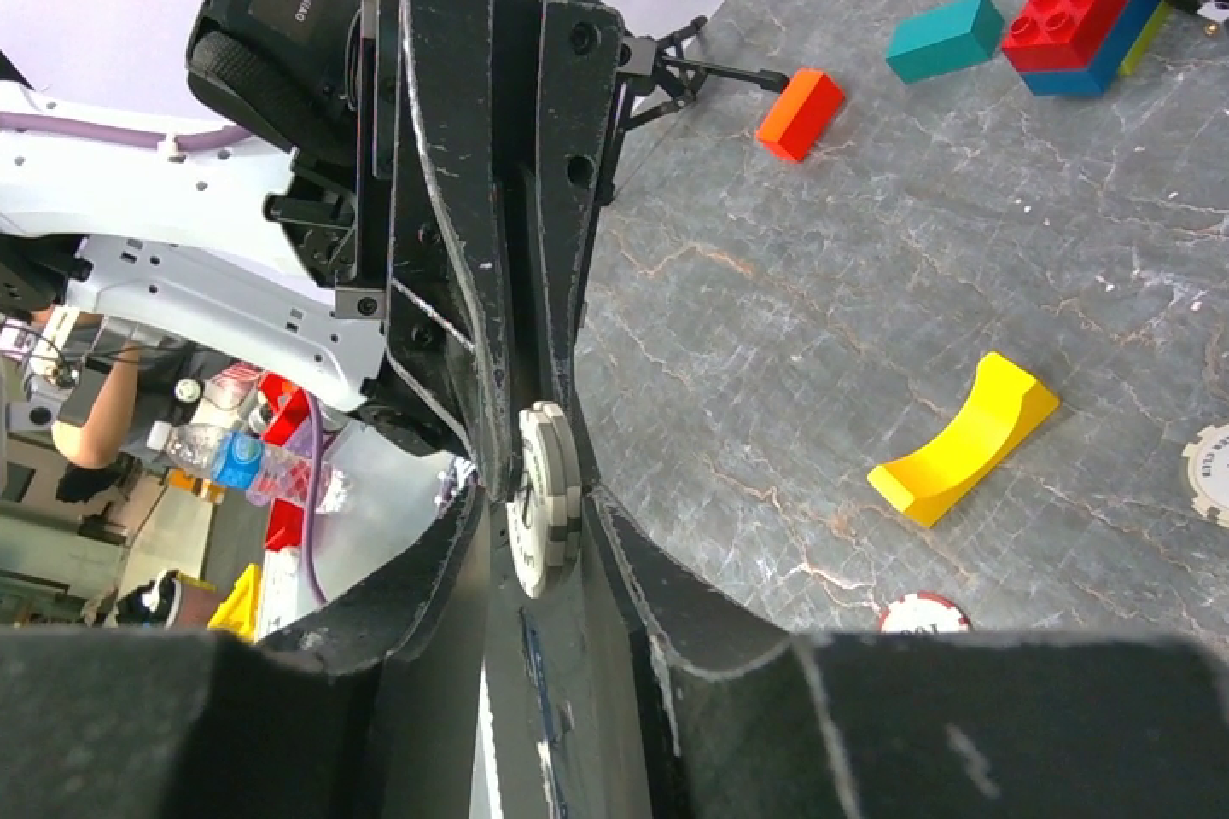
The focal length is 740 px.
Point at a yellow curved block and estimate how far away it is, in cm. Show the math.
Position in the image: (924, 482)
Endpoints: (895, 507), (1029, 373)
Span in pixels = sqrt((1029 - 895)^2 + (507 - 373)^2) = 190 px
Actual span: about 7.5 cm
Depth = focal length * actual span / span in pixels = 740 * 7.5 / 190 = 29.2 cm
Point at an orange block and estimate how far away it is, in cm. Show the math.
Position in the image: (813, 98)
Endpoints: (775, 152), (826, 76)
Span in pixels = sqrt((826 - 775)^2 + (152 - 76)^2) = 92 px
Actual span: about 5.5 cm
Depth = focal length * actual span / span in pixels = 740 * 5.5 / 92 = 44.2 cm
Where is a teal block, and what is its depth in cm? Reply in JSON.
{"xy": [949, 38], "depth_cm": 39.2}
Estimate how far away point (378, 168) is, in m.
0.20
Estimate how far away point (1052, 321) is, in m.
0.32
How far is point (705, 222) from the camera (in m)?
0.54
